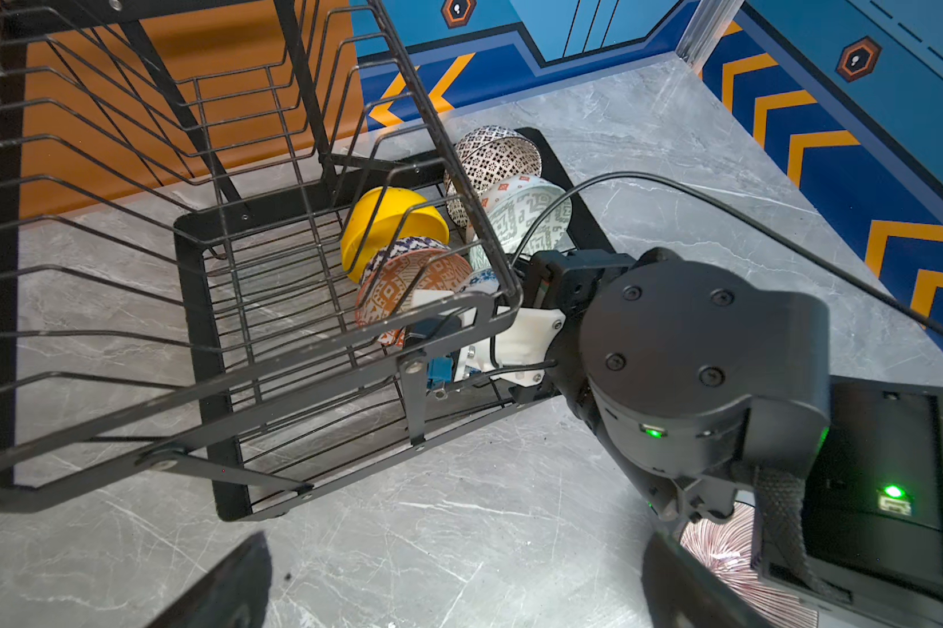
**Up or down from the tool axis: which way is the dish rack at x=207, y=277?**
Down

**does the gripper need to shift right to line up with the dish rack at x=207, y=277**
No

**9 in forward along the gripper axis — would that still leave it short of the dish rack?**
Yes

